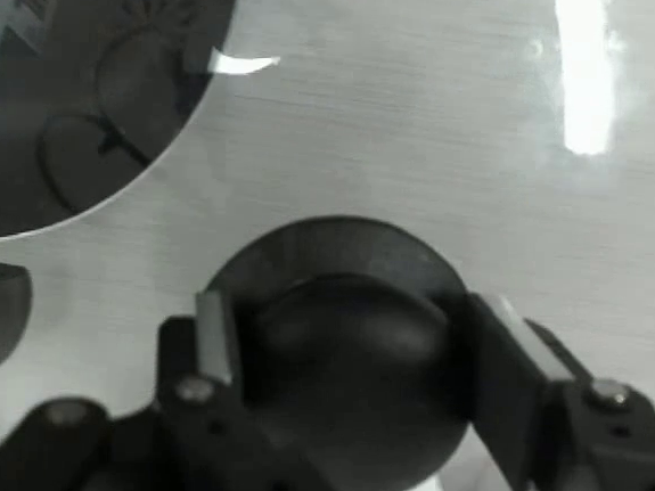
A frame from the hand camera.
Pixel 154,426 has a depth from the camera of 5 inches.
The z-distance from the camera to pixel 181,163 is 18 inches.
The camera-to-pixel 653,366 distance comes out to 21 inches.
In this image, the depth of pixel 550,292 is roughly 20 inches.
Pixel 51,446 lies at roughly 4 inches from the camera.
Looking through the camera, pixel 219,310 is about 6 inches away.
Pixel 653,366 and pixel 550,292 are 3 inches apart.
